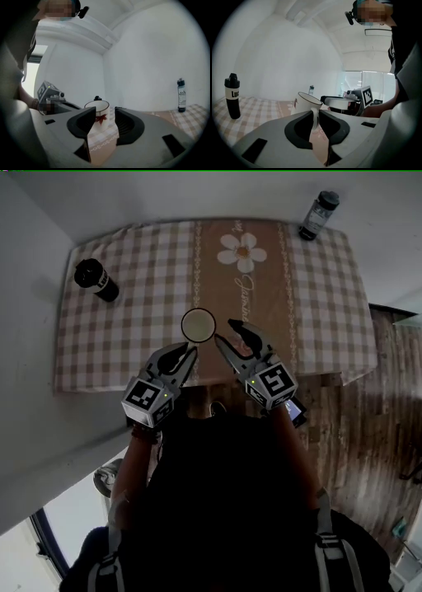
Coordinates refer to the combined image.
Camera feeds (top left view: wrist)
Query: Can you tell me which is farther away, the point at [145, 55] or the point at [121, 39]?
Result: point at [121, 39]
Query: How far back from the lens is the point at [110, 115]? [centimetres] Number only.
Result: 45.6
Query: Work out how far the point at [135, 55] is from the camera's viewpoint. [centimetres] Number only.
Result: 52.2
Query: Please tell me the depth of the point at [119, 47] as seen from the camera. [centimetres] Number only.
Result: 72.4
